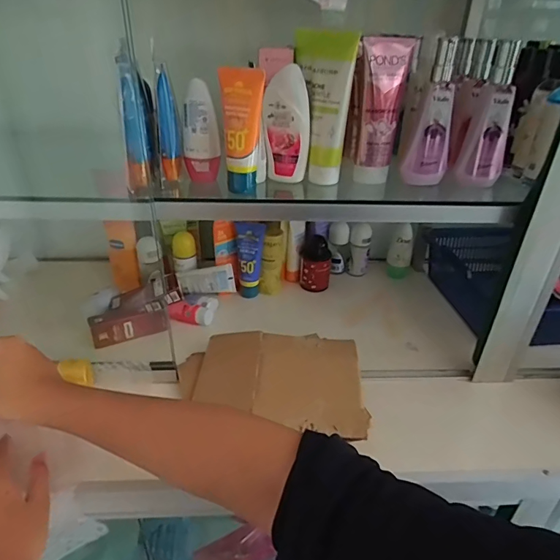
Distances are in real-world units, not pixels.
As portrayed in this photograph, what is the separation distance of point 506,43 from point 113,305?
24.42 inches

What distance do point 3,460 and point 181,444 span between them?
209 millimetres

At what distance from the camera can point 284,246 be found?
74.9 centimetres

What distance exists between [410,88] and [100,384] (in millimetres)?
538

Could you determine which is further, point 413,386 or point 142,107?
point 413,386

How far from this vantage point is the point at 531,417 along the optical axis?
57.8 cm

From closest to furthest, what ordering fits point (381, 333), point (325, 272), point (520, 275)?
point (520, 275), point (381, 333), point (325, 272)

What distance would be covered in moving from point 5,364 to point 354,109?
46.7 cm

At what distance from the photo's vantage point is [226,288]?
2.395ft

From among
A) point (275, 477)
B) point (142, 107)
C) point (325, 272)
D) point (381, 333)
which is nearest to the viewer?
point (275, 477)

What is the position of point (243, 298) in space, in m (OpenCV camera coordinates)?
(-0.063, 0.032, 0.748)

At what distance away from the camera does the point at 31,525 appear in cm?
37.2

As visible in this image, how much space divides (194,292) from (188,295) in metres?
0.01

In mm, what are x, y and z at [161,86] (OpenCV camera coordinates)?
(-125, -203, 452)

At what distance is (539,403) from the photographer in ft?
1.95

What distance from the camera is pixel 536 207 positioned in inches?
17.91

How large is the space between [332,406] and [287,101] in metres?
0.35

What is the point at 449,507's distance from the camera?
29.0 centimetres

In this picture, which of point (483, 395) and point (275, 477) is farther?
point (483, 395)

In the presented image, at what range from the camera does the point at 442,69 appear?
1.534 feet

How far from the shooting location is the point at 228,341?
58.4cm

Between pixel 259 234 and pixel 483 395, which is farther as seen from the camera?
pixel 259 234

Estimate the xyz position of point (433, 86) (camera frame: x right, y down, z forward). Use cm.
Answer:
(17.2, -21.7, 48.1)
